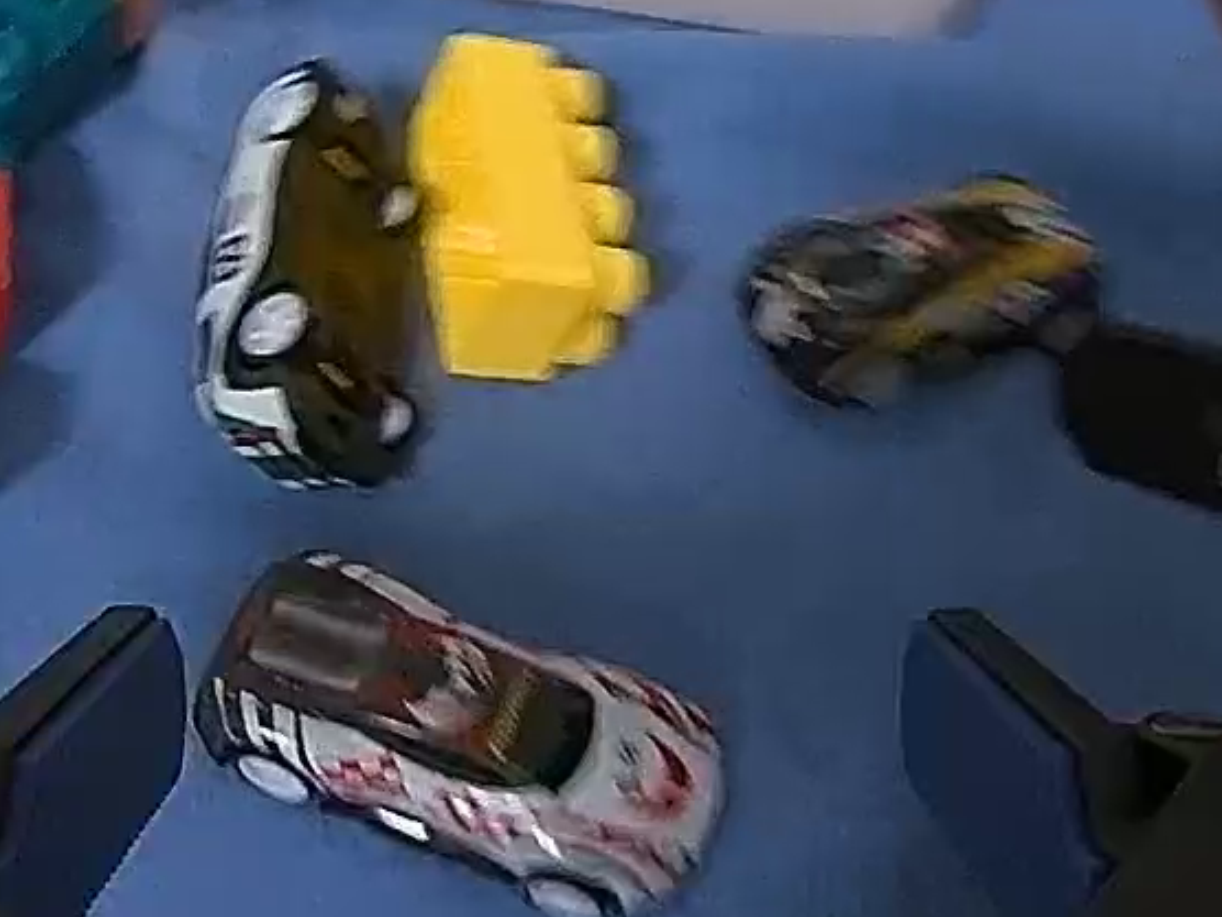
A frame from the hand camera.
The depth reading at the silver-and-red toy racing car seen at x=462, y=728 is 7.2 inches.
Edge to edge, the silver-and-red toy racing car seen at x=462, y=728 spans 1.1 inches.
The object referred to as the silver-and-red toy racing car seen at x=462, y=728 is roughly 2.5 inches long.
